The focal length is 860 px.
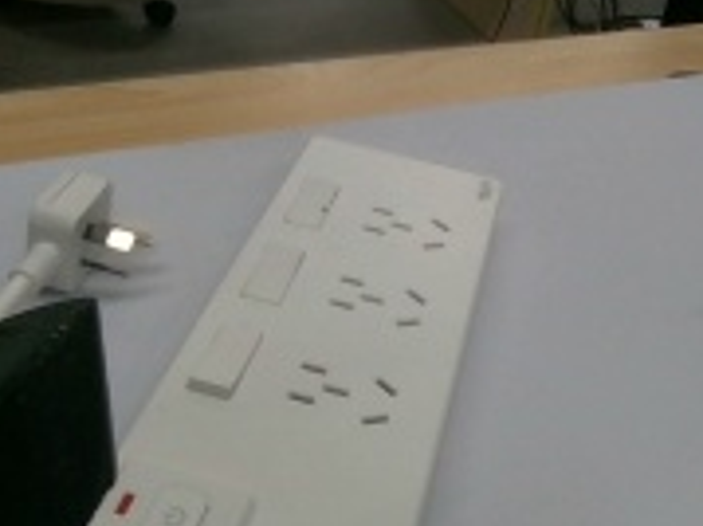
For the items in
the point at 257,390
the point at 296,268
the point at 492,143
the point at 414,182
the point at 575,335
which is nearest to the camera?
the point at 257,390

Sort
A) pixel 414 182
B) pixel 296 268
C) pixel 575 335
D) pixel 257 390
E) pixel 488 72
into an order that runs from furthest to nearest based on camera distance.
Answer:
pixel 488 72
pixel 414 182
pixel 575 335
pixel 296 268
pixel 257 390

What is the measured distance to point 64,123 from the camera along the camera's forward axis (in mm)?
438

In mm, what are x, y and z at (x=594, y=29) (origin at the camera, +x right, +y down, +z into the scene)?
(558, -534, 1936)

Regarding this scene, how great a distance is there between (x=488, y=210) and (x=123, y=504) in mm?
186

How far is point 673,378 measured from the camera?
31.6cm

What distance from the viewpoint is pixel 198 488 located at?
230 millimetres

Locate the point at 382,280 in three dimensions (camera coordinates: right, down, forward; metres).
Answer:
(0.011, 0.006, 0.303)

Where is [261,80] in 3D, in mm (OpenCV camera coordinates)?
(-51, -104, 491)

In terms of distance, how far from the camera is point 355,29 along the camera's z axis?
189.0cm

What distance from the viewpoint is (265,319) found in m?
0.282

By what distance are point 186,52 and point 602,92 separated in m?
1.368

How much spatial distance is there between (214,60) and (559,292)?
147.0 cm

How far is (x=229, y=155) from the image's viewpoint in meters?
0.395

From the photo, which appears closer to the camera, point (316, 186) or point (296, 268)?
point (296, 268)

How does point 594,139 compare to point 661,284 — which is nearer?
point 661,284

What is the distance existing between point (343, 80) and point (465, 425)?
0.270m

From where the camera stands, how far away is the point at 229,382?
257 mm

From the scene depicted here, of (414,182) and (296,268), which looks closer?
(296,268)

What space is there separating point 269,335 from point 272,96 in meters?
0.235

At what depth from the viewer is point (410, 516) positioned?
0.232 meters

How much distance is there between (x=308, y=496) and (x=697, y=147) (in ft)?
1.037

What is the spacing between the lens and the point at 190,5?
74.42 inches
